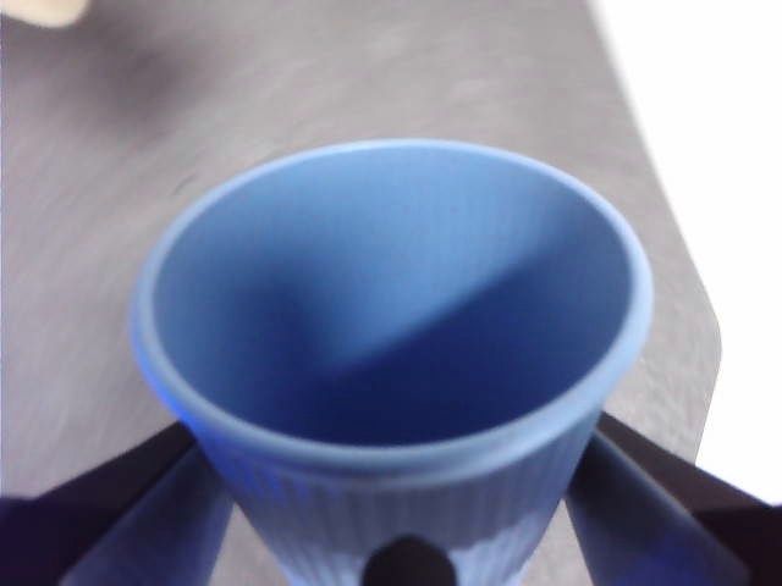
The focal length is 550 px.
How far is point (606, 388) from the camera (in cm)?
6.8
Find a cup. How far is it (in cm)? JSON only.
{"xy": [389, 330], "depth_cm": 13.9}
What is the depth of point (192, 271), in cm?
9.4
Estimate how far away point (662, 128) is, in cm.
66.6
